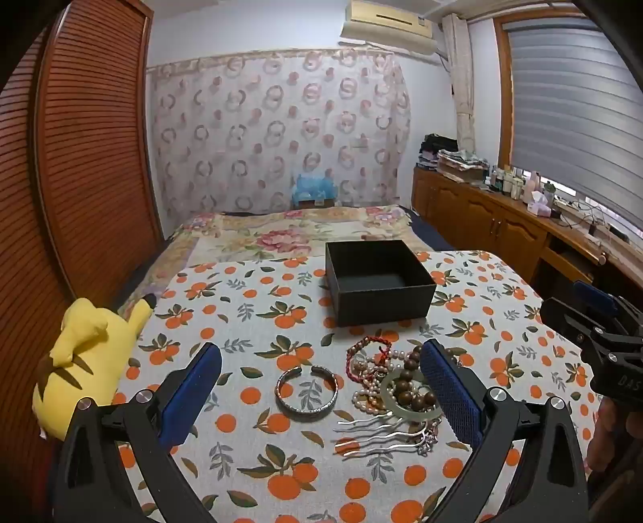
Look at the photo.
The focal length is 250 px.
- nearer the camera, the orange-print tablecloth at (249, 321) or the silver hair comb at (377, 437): silver hair comb
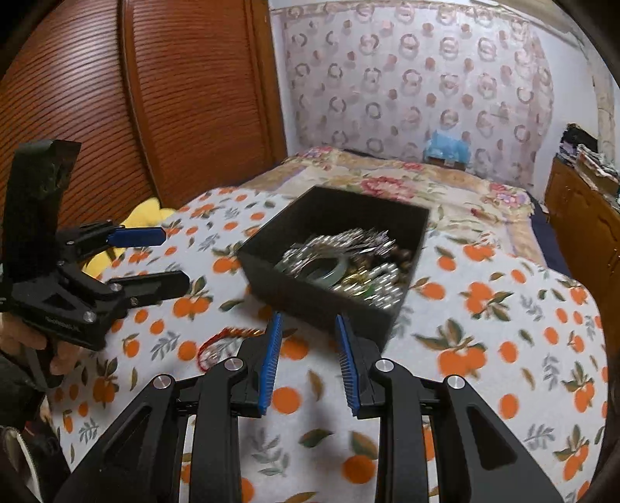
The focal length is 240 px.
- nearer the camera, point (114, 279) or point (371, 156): point (114, 279)
